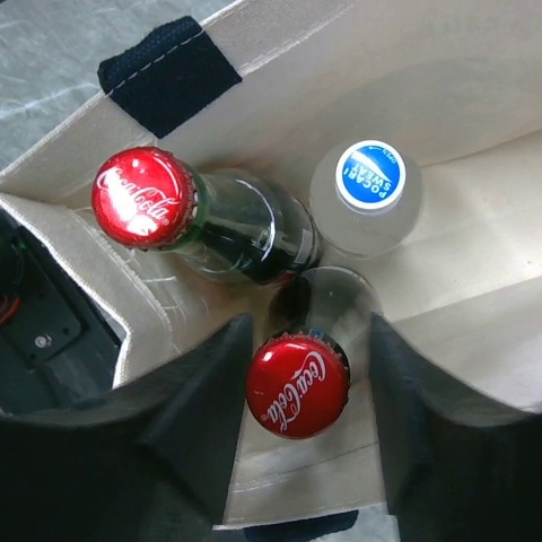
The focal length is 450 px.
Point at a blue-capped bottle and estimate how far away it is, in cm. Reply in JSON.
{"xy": [369, 180], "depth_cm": 18.6}
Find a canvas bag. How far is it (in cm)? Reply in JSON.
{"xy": [497, 68], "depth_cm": 24.1}
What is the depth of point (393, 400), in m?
0.095
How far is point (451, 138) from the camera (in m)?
0.333
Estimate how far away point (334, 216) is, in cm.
22.1
